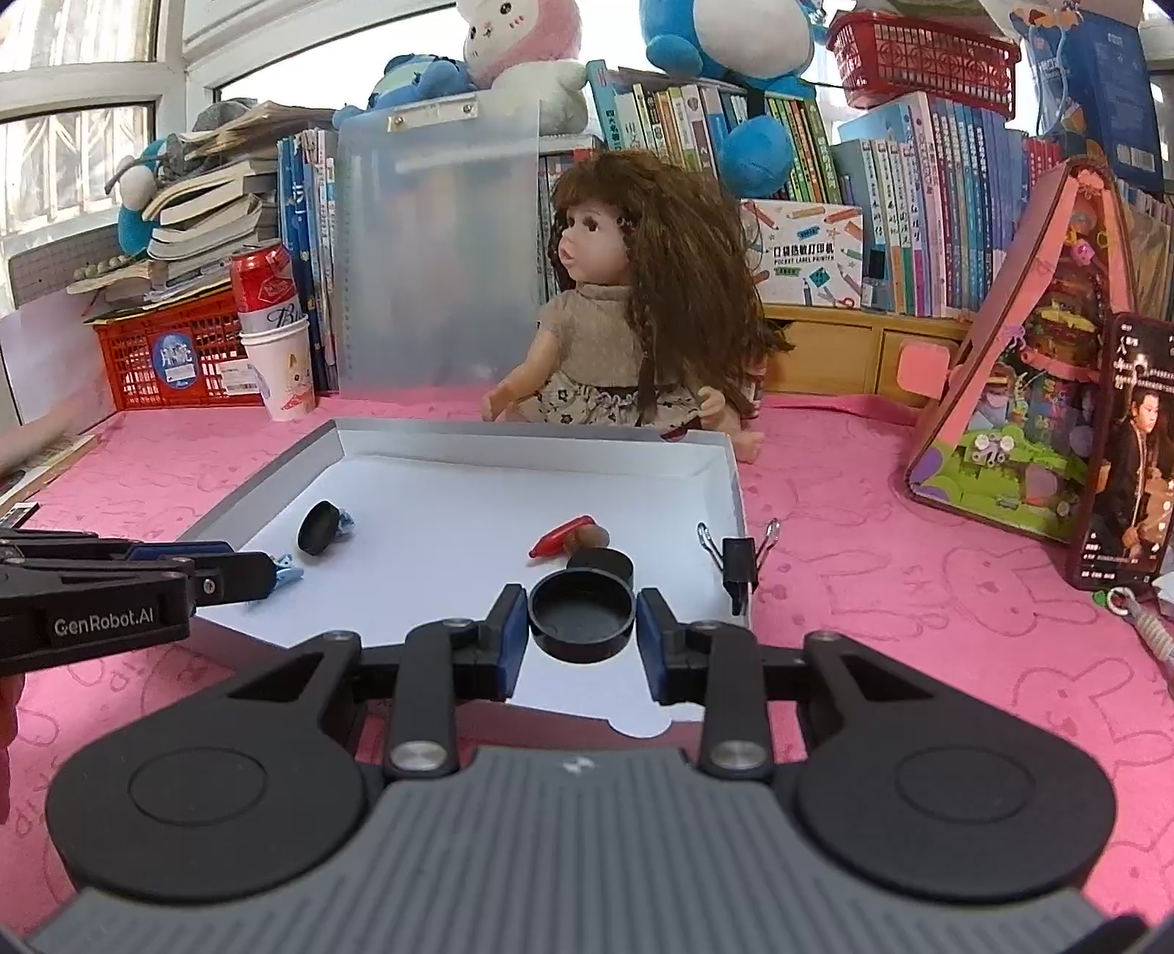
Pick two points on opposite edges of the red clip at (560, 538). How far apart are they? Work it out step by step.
True span ≈ 4.2 cm
Endpoints: (530, 558), (593, 518)
Apparent span = √((593 - 530)² + (558 - 518)²) = 75 px
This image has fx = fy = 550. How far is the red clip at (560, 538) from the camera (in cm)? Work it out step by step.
Distance = focal length × true span / apparent span = 550 × 4.2 / 75 = 30.8 cm
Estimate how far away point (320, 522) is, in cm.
29.7
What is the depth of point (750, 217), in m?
0.44
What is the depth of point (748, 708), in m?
0.07
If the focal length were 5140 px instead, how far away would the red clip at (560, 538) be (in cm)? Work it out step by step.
Distance = focal length × true span / apparent span = 5140 × 4.2 / 75 = 287.8 cm
